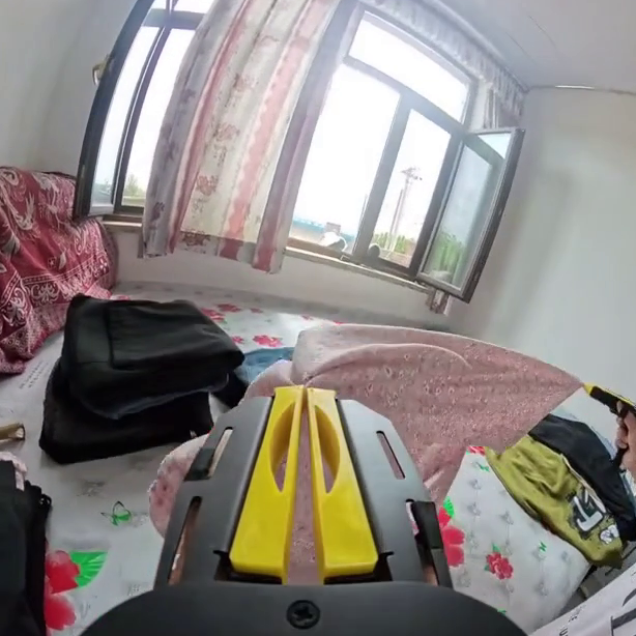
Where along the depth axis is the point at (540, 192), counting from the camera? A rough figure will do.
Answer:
It's 1.64 m away.
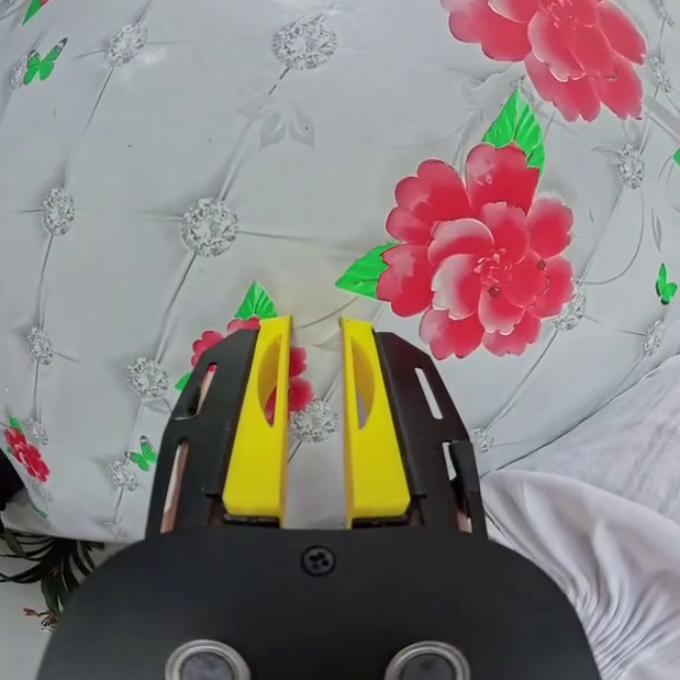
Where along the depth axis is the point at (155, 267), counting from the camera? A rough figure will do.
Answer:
It's 0.15 m away.
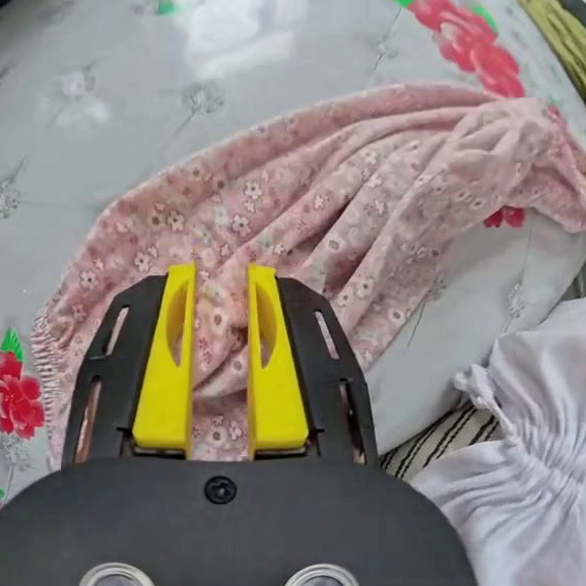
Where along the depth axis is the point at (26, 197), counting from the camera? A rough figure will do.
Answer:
It's 0.14 m away.
